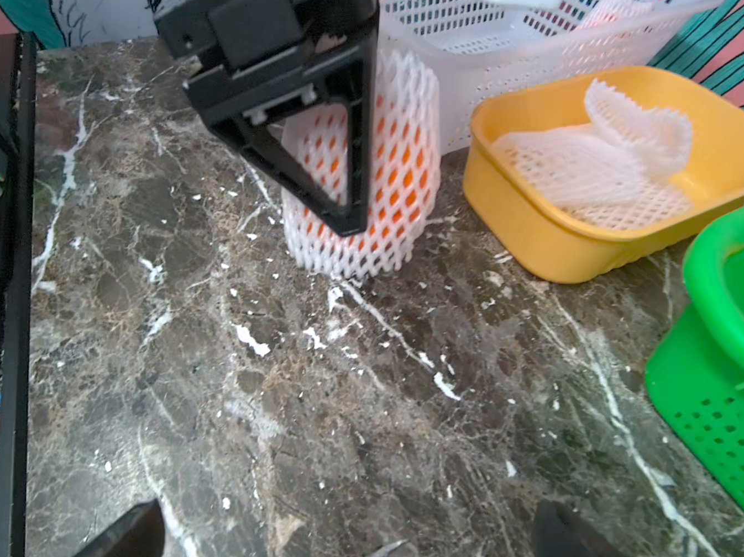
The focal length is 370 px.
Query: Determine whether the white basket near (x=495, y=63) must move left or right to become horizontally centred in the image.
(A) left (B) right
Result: (A)
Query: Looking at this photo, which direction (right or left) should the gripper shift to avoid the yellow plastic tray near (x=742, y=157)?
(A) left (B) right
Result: (A)
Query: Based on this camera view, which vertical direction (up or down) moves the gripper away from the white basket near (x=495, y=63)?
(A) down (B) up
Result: (A)
